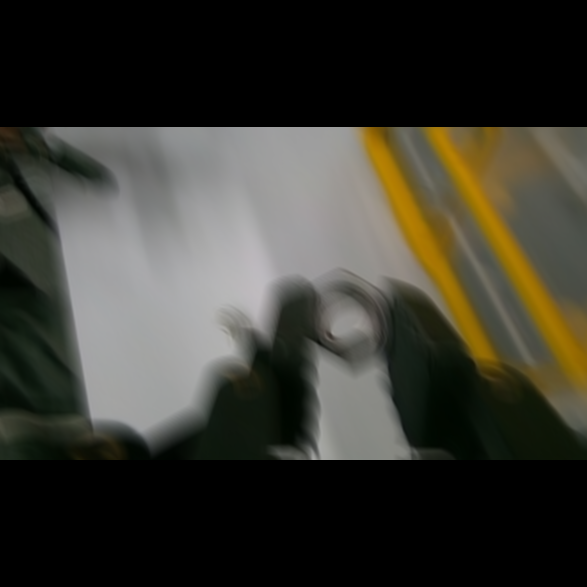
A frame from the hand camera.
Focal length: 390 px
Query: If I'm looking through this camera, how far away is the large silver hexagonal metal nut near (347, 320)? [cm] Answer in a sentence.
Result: The large silver hexagonal metal nut near (347, 320) is at a depth of 32.3 cm.
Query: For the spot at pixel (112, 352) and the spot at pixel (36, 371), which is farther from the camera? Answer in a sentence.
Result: Of the spot at pixel (112, 352) and the spot at pixel (36, 371), the more remote from the camera is the spot at pixel (36, 371).
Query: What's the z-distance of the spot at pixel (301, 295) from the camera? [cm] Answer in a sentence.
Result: The image puts the spot at pixel (301, 295) at a depth of 10.7 cm.
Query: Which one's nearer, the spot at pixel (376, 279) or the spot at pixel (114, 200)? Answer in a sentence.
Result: Out of the spot at pixel (376, 279) and the spot at pixel (114, 200), closest to the camera is the spot at pixel (376, 279).
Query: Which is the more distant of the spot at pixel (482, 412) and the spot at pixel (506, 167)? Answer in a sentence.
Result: Of the spot at pixel (482, 412) and the spot at pixel (506, 167), the one farther from the camera is the spot at pixel (506, 167).
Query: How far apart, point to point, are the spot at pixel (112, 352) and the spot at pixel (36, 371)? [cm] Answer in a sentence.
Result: The distance of the spot at pixel (112, 352) from the spot at pixel (36, 371) is about 14.9 cm.
